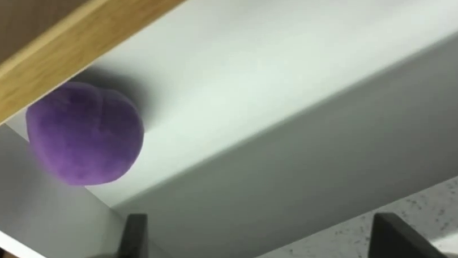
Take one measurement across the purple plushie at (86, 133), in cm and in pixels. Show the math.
Physical size ≈ 7.1 cm
Edges: (43, 163), (132, 103)
Size in the image = √((132 - 43)² + (163 - 103)²) = 107 px
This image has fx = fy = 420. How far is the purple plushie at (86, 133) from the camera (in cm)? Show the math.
Distance from the camera = focal length · physical size / size in the image = 420 · 7.1 / 107 = 27.9 cm
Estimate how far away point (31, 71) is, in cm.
15.4
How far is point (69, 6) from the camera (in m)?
0.15
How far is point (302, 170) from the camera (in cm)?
38.4
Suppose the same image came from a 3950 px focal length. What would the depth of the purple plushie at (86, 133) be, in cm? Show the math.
Distance from the camera = focal length · physical size / size in the image = 3950 · 7.1 / 107 = 262.1 cm
